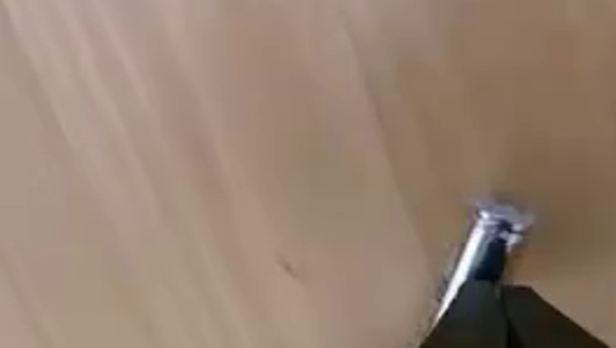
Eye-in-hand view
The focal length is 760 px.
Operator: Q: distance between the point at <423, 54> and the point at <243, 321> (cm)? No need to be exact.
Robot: ~5 centimetres
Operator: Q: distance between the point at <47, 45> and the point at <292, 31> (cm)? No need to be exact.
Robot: ~3 centimetres
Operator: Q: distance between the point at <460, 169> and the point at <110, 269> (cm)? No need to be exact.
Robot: ~6 centimetres
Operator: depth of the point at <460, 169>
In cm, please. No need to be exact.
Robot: The camera is 11 centimetres from the point at <460, 169>.
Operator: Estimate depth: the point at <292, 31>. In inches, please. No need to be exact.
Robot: Approximately 4 inches.
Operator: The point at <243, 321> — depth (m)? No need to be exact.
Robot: Estimated at 0.12 metres.
